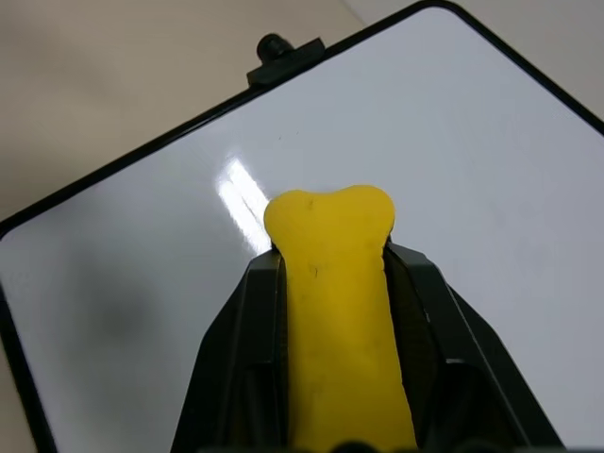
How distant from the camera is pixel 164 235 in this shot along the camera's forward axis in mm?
114

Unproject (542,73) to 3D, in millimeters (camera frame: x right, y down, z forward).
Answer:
(92, -57, 137)

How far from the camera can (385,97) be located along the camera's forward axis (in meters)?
0.132

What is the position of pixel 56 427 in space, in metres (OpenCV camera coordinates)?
(-0.060, 0.050, 0.091)

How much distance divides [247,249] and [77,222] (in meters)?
0.053

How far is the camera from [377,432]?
0.241ft

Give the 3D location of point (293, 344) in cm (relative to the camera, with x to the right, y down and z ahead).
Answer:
(-0.1, 2.7, 8.3)

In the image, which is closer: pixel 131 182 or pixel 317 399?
pixel 317 399

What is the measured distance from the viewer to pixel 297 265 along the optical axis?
92mm

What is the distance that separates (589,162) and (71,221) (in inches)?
6.62

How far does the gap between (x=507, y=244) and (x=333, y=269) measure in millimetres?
60

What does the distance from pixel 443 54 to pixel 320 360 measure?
4.75 inches

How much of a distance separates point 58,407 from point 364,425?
0.076 meters

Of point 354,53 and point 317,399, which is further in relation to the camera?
point 354,53

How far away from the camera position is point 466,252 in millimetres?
113

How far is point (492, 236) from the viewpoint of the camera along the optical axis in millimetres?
114

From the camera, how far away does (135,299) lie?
4.17 inches

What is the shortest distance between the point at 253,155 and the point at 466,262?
75 mm

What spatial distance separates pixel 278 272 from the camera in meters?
0.083

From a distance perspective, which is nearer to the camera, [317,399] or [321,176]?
[317,399]

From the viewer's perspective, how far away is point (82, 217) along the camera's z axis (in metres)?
0.114
